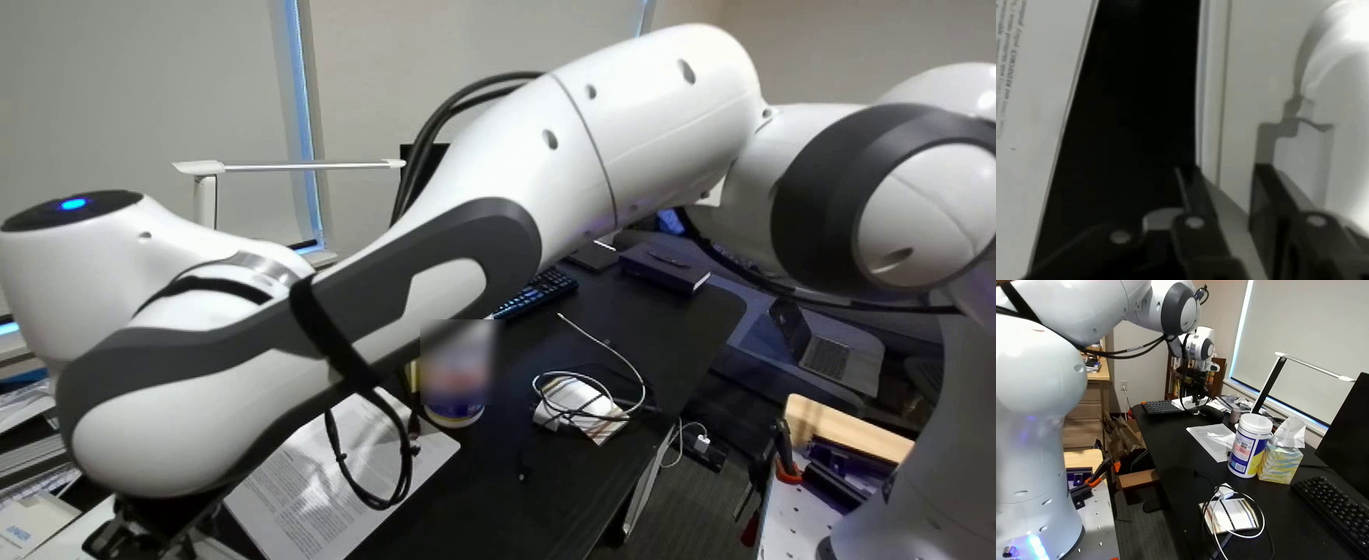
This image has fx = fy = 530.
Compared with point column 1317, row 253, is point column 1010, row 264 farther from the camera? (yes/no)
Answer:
yes
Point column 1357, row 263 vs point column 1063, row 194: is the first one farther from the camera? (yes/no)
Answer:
no
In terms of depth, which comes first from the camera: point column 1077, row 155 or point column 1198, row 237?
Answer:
point column 1198, row 237
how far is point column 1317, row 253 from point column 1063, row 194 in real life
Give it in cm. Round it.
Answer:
19 centimeters
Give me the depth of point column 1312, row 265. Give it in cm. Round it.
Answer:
12 centimeters
